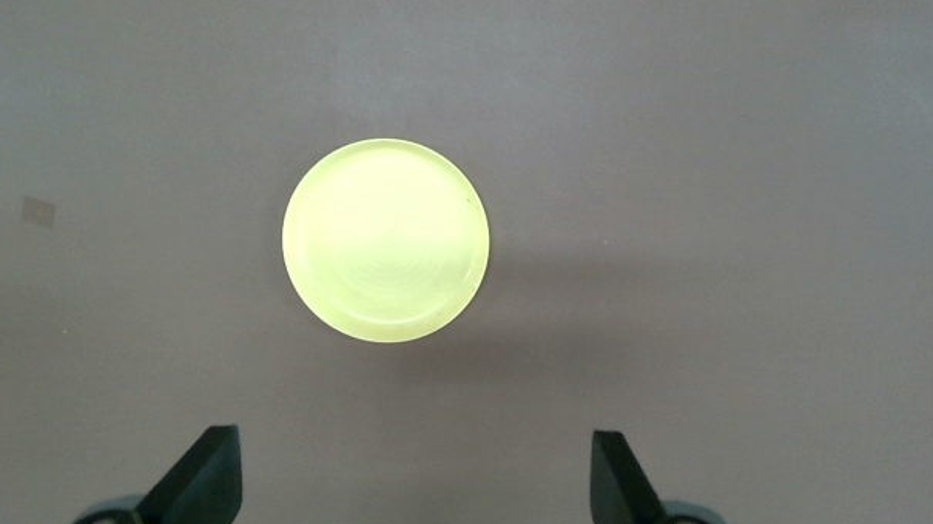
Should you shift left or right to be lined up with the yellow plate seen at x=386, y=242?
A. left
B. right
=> A
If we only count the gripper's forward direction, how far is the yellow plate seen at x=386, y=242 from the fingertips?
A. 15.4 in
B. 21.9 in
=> A
